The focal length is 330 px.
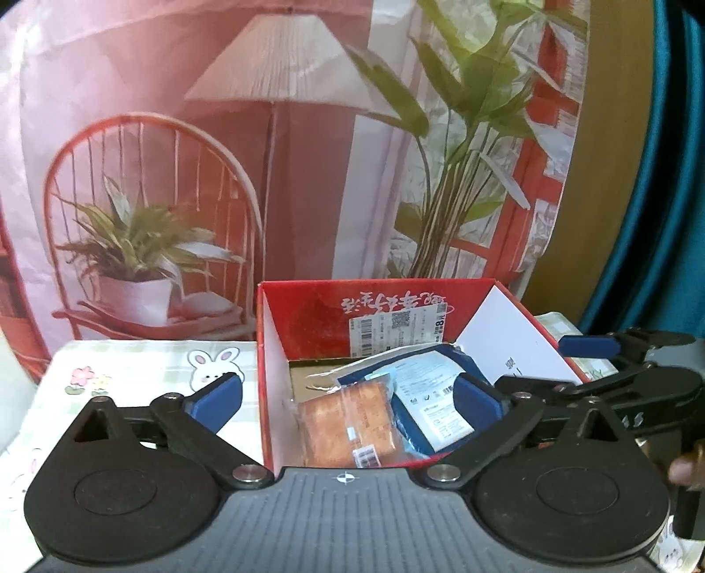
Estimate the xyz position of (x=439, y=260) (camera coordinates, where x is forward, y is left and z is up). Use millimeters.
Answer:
(569, -167, 67)

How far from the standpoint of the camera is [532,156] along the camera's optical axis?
0.45 metres

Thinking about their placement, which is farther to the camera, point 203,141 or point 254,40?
point 203,141

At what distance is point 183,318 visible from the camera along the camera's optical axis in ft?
1.61

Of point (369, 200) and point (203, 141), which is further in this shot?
point (369, 200)

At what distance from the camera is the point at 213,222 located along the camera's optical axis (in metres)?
0.42

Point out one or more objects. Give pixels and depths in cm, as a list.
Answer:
- checked bunny-print cloth (132,366): 37.2 cm
- red box (308,309): 36.9 cm
- orange snack packet (348,423): 27.2 cm

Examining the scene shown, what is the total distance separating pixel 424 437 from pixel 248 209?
1.161 ft

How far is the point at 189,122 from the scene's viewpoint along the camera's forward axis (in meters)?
0.34

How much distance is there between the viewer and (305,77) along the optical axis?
33.9 cm

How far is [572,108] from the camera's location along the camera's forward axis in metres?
0.39

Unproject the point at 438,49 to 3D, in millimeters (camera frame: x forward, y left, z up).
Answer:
(342, -127, 339)

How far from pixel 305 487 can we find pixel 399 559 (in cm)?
2.5

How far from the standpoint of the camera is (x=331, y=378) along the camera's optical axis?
1.304 ft

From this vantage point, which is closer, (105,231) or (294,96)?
(294,96)

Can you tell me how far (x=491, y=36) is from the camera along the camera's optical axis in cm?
33.0

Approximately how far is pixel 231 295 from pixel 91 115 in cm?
36.5

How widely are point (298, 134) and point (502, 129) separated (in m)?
0.31
